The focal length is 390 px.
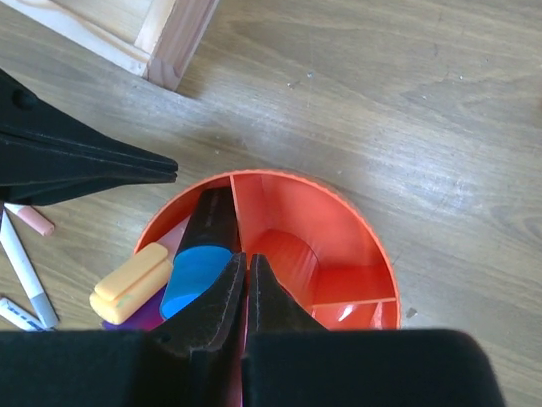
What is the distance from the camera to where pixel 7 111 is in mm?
148

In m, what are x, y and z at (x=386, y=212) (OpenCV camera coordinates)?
(0.083, 0.007, 0.283)

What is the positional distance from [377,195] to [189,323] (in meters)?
0.223

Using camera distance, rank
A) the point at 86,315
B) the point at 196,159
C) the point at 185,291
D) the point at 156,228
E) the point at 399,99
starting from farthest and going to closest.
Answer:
the point at 86,315 → the point at 196,159 → the point at 399,99 → the point at 156,228 → the point at 185,291

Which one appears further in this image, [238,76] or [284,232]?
[238,76]

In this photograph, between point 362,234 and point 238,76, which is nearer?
point 362,234

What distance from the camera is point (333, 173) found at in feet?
0.941

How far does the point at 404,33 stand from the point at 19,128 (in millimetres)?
239

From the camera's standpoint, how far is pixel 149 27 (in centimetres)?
24.7

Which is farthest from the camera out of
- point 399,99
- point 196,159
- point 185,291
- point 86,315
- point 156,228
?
point 86,315

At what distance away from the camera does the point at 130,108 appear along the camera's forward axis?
310 mm

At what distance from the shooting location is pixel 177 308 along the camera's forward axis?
14.9 cm

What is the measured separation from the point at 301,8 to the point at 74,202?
238mm

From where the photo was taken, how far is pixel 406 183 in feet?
0.913

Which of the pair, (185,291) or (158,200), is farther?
(158,200)

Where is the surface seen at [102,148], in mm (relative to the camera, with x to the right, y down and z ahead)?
(-78, -25, 180)

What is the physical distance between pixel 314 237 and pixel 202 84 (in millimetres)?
143

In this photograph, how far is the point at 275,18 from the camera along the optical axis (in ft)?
0.928

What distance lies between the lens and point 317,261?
26.3 centimetres

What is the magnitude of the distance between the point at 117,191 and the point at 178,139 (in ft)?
0.225

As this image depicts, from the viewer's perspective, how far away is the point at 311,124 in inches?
11.26

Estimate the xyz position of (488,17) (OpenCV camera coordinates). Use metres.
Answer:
(0.142, -0.121, 0.258)

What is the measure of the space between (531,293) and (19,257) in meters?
0.405
